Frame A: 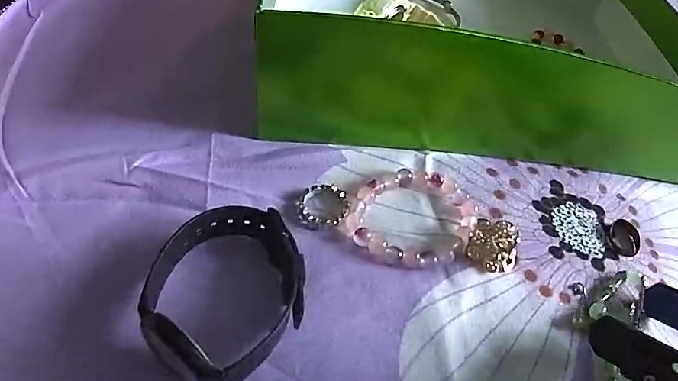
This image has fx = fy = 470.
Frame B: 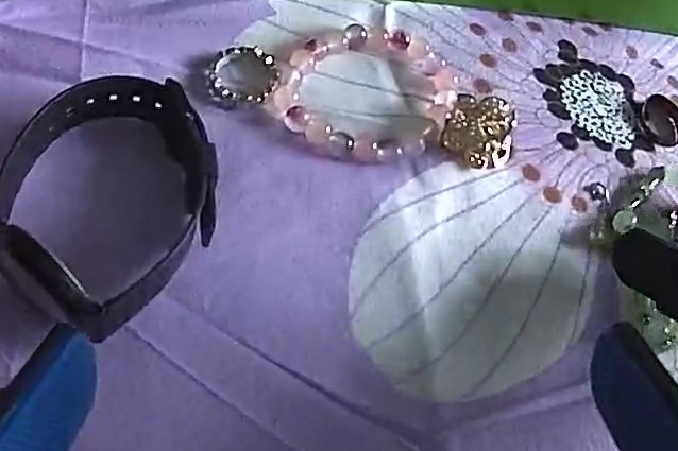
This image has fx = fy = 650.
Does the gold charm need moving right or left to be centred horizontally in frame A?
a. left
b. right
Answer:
a
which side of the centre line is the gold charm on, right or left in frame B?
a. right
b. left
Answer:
a
